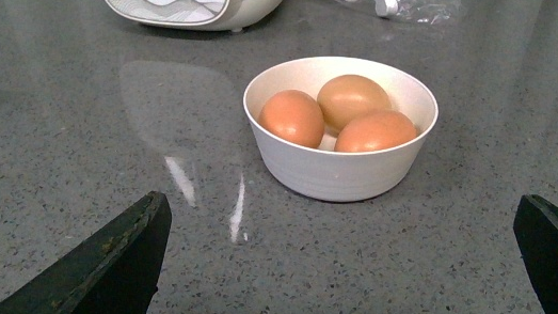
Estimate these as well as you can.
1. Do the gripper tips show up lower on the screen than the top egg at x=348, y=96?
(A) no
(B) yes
(B)
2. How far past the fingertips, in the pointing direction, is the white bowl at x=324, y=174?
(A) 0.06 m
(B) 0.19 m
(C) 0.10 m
(C)
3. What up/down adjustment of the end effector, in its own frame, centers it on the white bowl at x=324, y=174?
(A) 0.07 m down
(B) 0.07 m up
(A)
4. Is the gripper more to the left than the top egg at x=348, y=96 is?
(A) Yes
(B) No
(A)
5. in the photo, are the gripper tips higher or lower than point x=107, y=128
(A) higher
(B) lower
(B)
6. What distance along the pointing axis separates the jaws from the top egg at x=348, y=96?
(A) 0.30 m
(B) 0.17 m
(B)
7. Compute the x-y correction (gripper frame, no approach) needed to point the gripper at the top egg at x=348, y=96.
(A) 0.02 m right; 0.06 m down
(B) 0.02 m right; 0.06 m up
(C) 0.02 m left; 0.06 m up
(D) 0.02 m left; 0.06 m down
(A)
